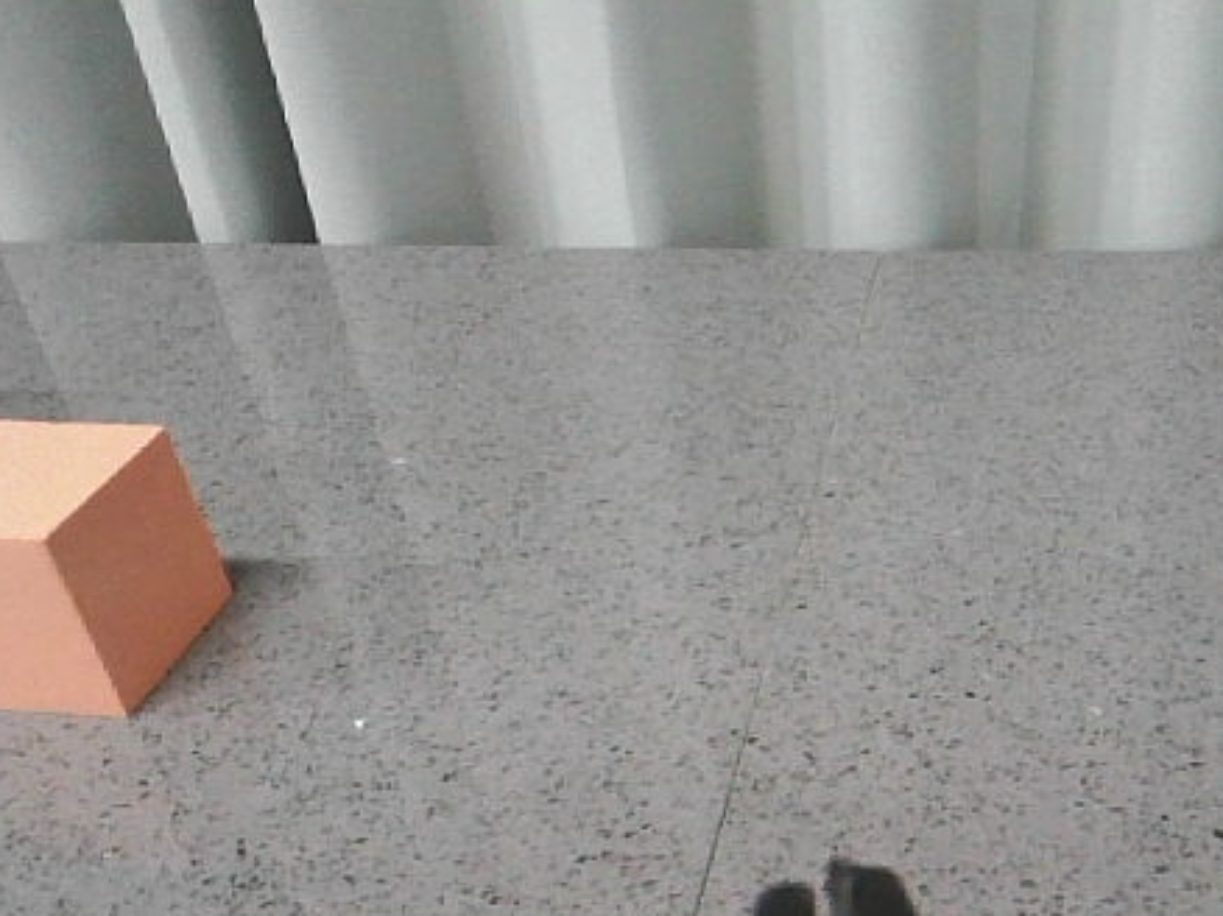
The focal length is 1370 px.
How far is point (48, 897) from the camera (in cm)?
33.7
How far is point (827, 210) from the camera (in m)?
0.65
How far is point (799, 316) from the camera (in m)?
0.59
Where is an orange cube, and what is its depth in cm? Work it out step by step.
Position in the image: (60, 559)
Edges: (76, 423), (76, 713)
Size in pixels = 713 − 423 = 290 px
Physical size ≈ 8.3 cm
Distance = focal length × physical size / size in pixels = 1370 × 8.3 / 290 = 39.2 cm
